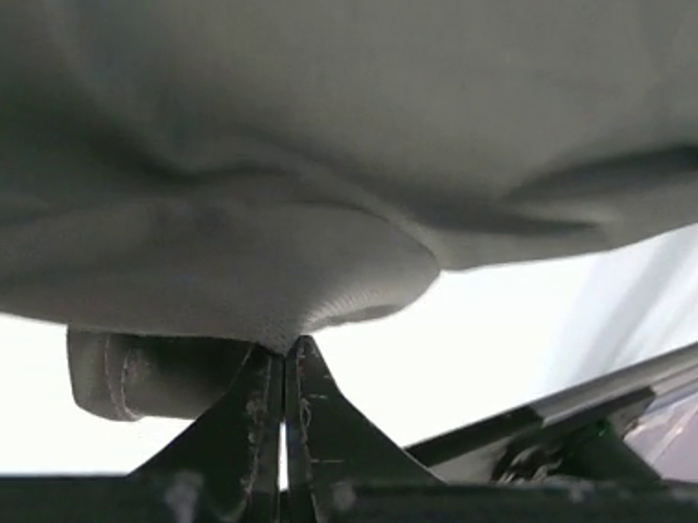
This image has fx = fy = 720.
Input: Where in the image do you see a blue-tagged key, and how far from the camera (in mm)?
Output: The camera can't see the blue-tagged key from here.
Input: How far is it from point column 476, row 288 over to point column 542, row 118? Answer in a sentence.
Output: Point column 542, row 118 lies at a distance from point column 476, row 288 of about 93 millimetres.
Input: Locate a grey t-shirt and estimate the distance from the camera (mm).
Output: column 286, row 59, 208 millimetres
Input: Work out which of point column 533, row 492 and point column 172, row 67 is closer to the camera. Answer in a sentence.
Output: From the camera's viewpoint, the closer of point column 533, row 492 and point column 172, row 67 is point column 533, row 492.
